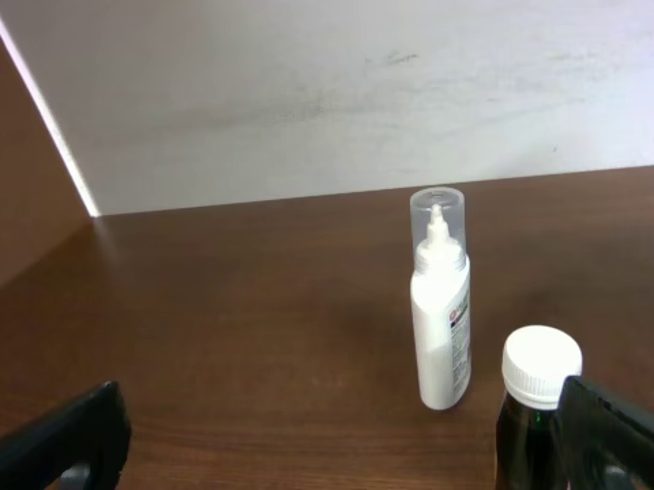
### The point at (642, 181) — depth?
A: 65 mm B: 130 mm C: 523 mm D: 261 mm
C: 523 mm

### How far away from the viewer does the point at (608, 331) sit?
A: 1497 mm B: 323 mm C: 695 mm D: 150 mm
B: 323 mm

### Now determine: the point at (244, 72) or the point at (624, 453), which is farther from the camera?
A: the point at (624, 453) B: the point at (244, 72)
B: the point at (244, 72)

